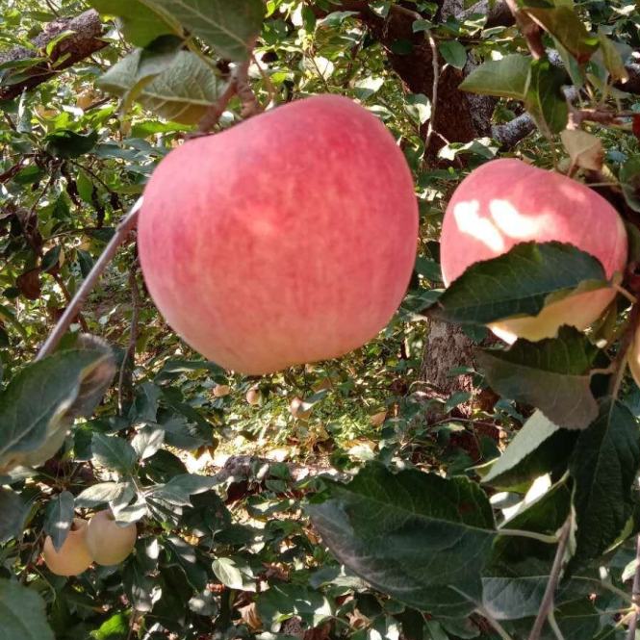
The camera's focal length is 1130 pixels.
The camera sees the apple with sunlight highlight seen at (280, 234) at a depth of 32.3 cm.
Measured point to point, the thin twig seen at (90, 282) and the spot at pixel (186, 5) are 9.1 cm apart.
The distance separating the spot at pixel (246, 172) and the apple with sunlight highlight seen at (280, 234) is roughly 2.0 cm.
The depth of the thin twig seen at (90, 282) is 33.6 cm.
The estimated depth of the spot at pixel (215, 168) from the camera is 32.5 cm.
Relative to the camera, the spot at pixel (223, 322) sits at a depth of 33.4 cm.
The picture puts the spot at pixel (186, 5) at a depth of 30.2 cm.
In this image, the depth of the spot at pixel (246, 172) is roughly 32.0 cm.
